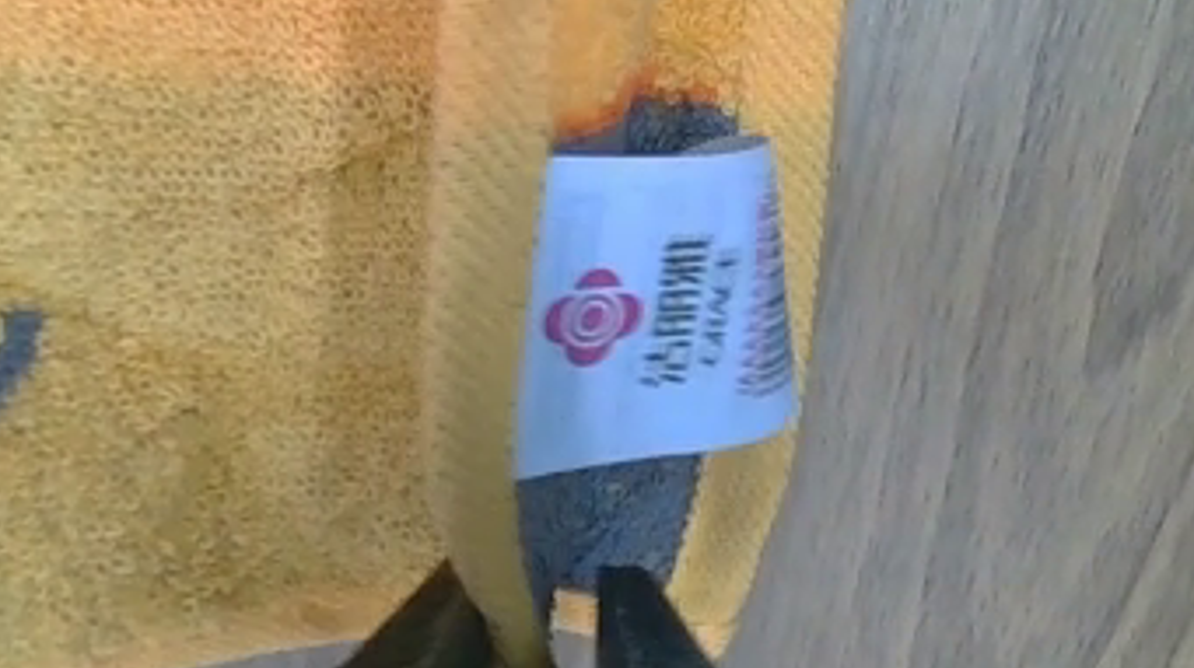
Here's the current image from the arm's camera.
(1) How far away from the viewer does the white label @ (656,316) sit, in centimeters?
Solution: Close to 13.5cm.
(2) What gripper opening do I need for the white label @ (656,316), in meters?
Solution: My estimate is 0.026m.
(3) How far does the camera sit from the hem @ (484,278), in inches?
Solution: Somewhere near 5.0in.
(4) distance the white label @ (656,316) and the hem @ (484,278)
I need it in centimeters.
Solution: They're about 1.8cm apart.
